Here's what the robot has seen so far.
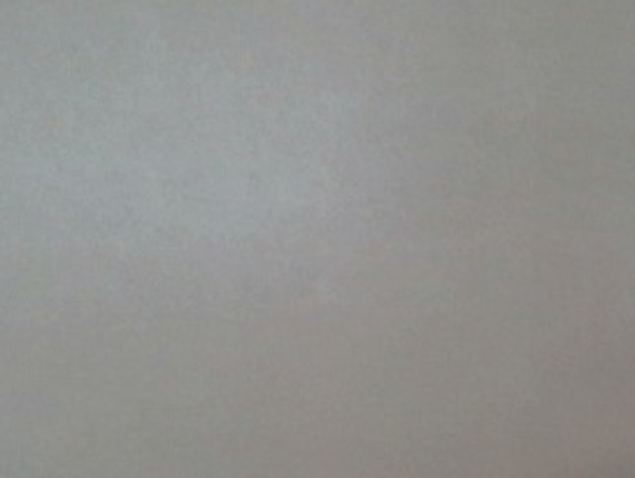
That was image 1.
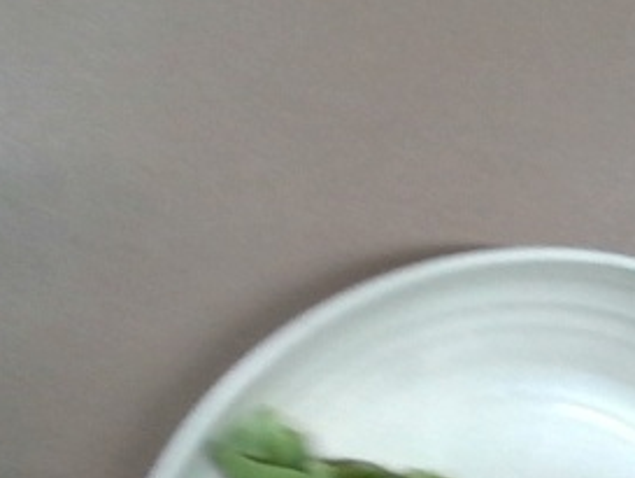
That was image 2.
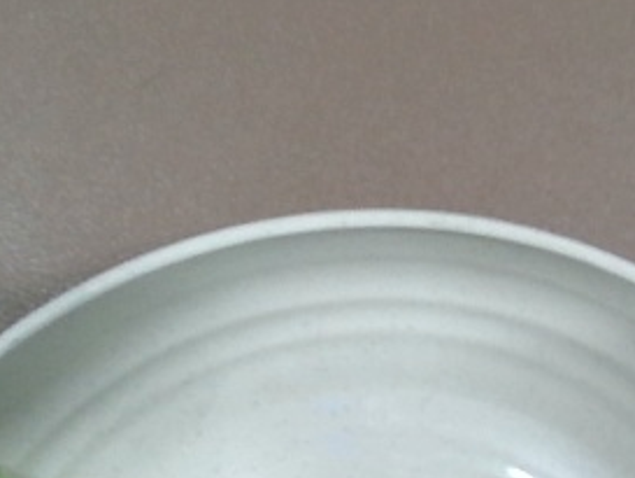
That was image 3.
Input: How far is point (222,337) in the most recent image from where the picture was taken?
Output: 15.5 cm
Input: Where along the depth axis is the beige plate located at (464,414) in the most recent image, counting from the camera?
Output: 15.7 cm
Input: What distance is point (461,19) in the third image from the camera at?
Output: 17.1 cm
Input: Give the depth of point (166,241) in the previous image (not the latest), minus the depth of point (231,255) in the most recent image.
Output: 7.9 cm
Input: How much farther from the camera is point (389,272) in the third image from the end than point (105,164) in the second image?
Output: 41.2 cm
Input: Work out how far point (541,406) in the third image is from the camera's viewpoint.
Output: 15.5 cm
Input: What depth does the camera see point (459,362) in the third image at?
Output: 15.6 cm
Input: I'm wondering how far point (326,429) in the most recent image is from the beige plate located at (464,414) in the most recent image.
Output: 2.5 cm
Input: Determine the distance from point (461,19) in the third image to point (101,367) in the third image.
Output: 8.9 cm
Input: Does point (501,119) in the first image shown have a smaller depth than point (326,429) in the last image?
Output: no
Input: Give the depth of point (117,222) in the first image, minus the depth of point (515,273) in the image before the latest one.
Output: 47.3 cm
